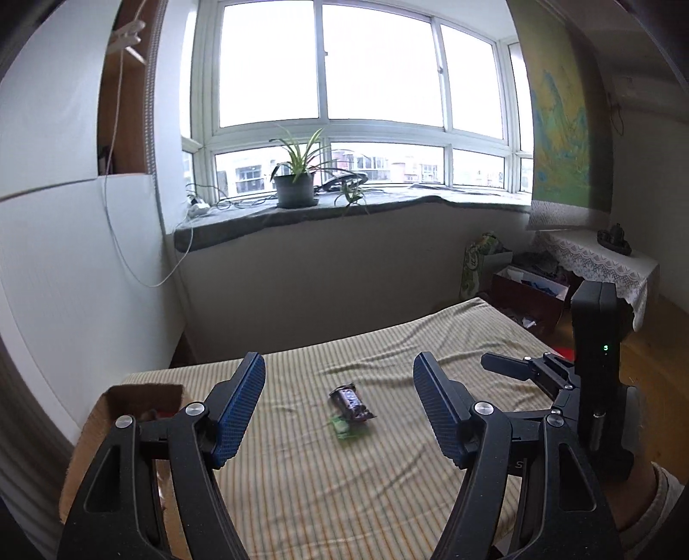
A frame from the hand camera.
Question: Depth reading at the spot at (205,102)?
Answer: 108.4 cm, roughly.

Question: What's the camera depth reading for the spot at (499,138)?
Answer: Approximately 164.4 cm.

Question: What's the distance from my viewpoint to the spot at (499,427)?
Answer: Roughly 6.3 cm from the viewpoint.

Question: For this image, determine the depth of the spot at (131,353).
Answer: It's roughly 43.5 cm from the lens.

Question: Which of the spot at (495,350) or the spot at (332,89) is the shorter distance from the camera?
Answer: The spot at (495,350) is in front.

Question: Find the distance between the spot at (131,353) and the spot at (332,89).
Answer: I get 163.2 cm.

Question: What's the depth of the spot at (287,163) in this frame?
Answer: I'd say 79.6 cm.

